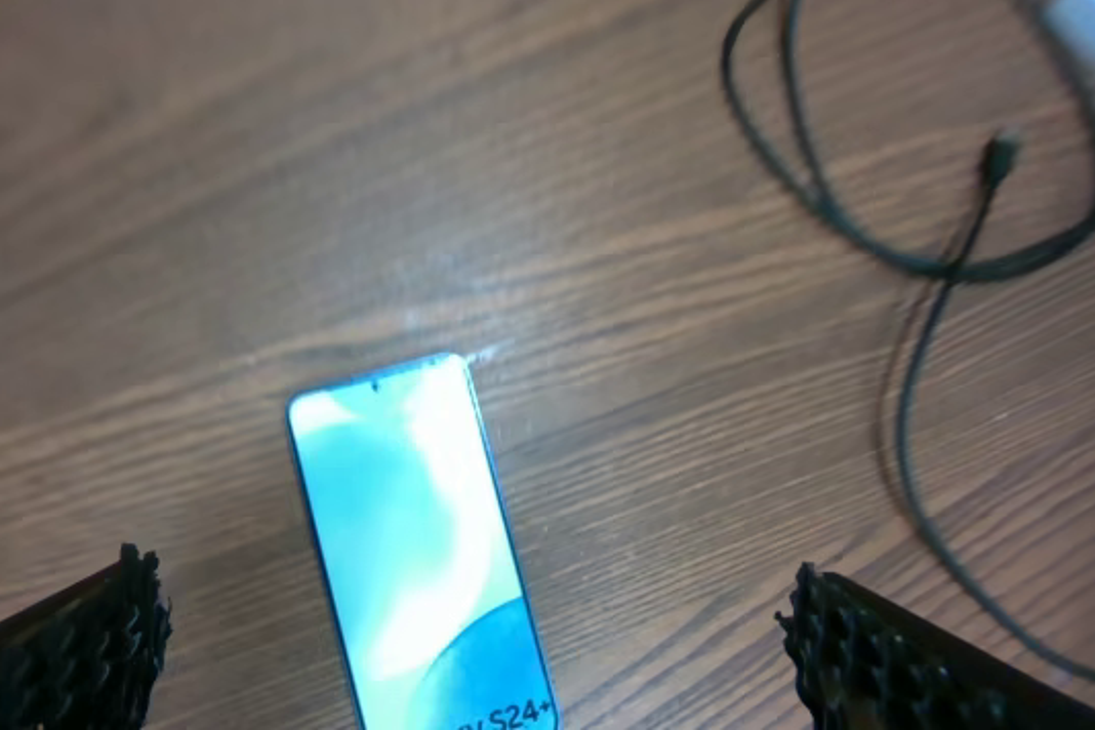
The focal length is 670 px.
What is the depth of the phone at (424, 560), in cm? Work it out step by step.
True size ~ 7.3 cm
Endpoints: (326, 586), (508, 538)
Size in the image = sqrt((508 - 326)**2 + (586 - 538)**2) = 188 px
Distance from the camera = focal length * true size / size in the image = 670 * 7.3 / 188 = 26.0 cm
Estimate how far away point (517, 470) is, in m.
0.280
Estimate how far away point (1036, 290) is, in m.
0.328
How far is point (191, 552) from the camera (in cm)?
25.8
